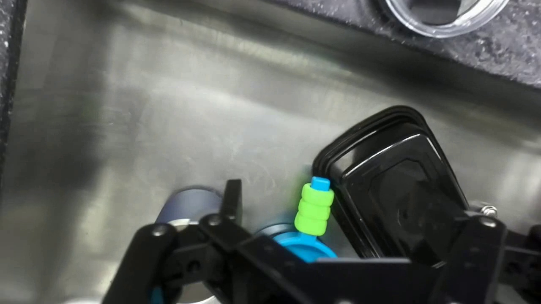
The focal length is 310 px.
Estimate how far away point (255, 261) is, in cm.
8.6
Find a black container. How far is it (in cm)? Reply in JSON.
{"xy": [383, 164], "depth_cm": 33.0}
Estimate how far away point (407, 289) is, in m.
0.085
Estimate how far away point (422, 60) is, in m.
0.238
